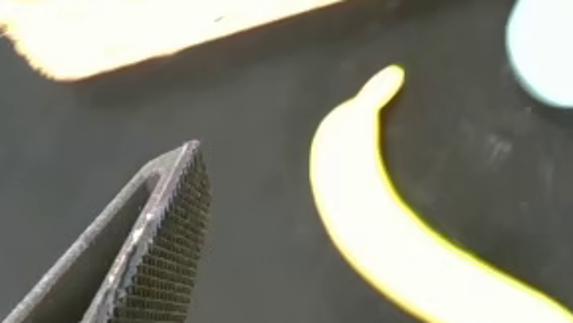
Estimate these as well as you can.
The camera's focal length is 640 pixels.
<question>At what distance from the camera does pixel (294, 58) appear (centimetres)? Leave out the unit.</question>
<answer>37.4</answer>
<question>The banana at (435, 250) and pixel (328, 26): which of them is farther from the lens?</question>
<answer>pixel (328, 26)</answer>
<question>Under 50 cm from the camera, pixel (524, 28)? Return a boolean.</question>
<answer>true</answer>
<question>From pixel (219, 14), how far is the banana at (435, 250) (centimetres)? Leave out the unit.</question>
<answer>17.4</answer>
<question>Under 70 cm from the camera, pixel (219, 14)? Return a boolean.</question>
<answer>true</answer>
